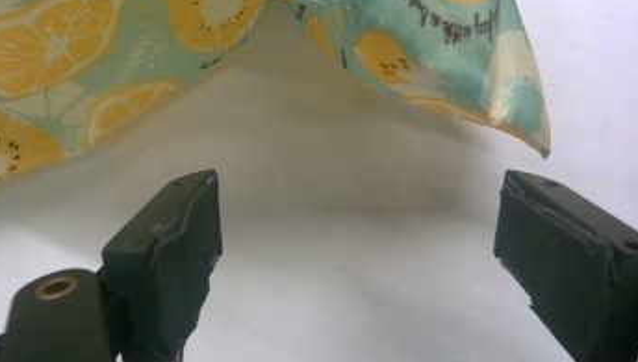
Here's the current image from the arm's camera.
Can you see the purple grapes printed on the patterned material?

No, the printed fruit is yellow-orange citrus slices.

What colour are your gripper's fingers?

My gripper's fingers are dark grey, almost black.

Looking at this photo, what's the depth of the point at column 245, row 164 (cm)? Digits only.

17.7

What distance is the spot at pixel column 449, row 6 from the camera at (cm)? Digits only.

8.1

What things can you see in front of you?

A fruit-patterned sheet of material, a white surface and my gripper fingers.

